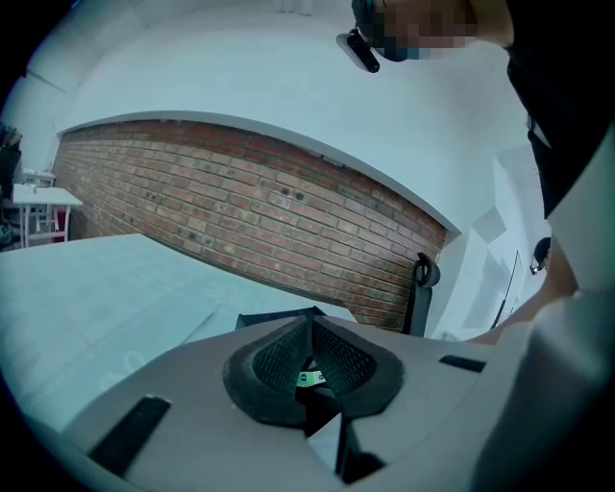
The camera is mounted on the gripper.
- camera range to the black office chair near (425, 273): 24.0 inches
